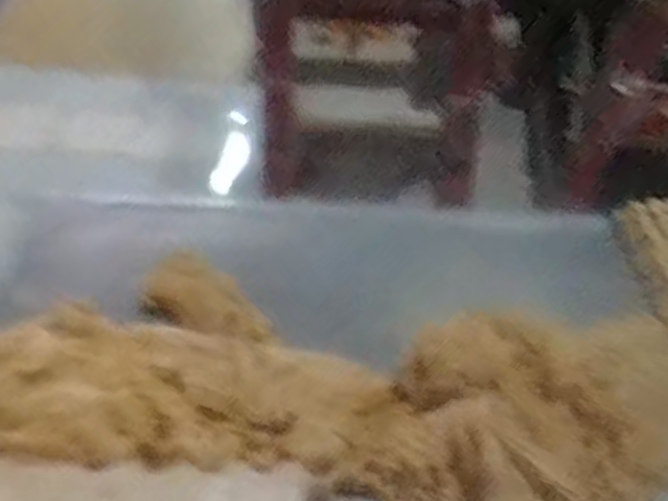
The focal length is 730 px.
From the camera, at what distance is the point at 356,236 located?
4.735 feet

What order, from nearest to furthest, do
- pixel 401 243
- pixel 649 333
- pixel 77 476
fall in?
pixel 77 476 → pixel 649 333 → pixel 401 243

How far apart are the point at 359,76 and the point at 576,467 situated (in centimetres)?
188.4

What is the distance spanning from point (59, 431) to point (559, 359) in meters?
0.570

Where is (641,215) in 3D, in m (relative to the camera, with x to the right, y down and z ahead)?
(0.474, -0.054, 1.136)

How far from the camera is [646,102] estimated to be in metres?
2.495

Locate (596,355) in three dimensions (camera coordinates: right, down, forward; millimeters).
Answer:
(308, 124, 855)

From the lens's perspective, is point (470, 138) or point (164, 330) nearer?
point (164, 330)

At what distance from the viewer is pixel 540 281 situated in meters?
1.171

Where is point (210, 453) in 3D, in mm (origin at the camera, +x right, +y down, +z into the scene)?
(-136, 224, 789)

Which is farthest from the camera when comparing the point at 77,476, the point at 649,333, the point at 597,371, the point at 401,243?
the point at 401,243

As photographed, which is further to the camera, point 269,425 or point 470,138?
point 470,138

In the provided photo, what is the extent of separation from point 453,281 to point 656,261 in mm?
370

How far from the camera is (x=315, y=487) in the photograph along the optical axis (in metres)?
0.778

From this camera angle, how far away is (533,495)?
2.503 ft

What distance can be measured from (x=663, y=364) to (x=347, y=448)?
1.344 ft

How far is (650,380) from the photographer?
874 millimetres

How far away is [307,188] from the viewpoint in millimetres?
2489

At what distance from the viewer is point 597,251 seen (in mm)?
1099

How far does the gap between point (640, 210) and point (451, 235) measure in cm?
30.6

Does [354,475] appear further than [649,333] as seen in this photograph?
No

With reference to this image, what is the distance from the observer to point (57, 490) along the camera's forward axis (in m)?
0.742

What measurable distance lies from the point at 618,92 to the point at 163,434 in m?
1.925
